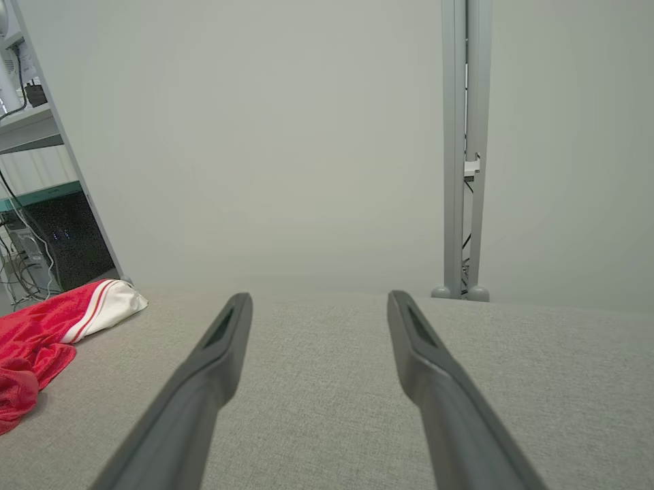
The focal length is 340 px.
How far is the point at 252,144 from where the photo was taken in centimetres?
72.3

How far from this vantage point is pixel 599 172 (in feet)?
1.758

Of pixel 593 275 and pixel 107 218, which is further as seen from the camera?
pixel 107 218

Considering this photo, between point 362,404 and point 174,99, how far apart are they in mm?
761

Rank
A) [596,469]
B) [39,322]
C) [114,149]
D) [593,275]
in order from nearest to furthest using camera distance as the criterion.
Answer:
[596,469], [39,322], [593,275], [114,149]

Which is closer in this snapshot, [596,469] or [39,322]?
[596,469]

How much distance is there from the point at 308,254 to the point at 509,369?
537 millimetres

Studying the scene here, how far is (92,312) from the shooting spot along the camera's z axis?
442 mm

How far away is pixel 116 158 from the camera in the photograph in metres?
0.872

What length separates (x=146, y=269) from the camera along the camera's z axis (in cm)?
100.2

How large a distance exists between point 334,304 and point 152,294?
13.05 inches

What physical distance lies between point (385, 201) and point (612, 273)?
40.7 centimetres

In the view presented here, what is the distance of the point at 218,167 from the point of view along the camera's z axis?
2.542 ft

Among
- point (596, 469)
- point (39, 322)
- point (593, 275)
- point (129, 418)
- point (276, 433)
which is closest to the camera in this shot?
point (596, 469)

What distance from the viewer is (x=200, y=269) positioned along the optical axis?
921 millimetres

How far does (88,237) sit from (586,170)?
5.500 feet

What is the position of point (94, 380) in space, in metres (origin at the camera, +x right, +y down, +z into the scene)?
(-0.243, 0.143, 0.337)

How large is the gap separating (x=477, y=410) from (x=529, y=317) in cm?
35.8

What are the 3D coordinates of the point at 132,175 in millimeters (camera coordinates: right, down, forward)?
(-521, -185, 874)

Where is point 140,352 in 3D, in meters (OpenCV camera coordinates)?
(-0.213, 0.124, 0.374)

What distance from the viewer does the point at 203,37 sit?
66.8 centimetres

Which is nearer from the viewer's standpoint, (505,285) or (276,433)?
(276,433)

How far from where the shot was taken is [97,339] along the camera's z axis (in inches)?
16.70
